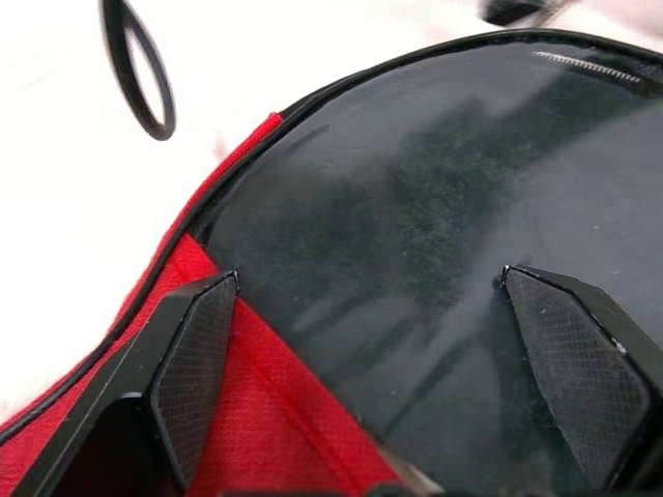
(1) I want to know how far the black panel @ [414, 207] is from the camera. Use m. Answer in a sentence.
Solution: The black panel @ [414, 207] sits 0.12 m from the camera.
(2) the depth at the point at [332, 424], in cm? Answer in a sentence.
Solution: The point at [332, 424] lies at roughly 8 cm from the camera.
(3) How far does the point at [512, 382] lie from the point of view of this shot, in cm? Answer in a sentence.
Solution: In camera coordinates, the point at [512, 382] has a depth of 9 cm.
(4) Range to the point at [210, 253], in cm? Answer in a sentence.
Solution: Along the camera's viewing axis, the point at [210, 253] is 11 cm out.
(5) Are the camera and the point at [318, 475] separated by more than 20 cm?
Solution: no
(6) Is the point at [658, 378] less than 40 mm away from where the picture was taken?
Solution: no
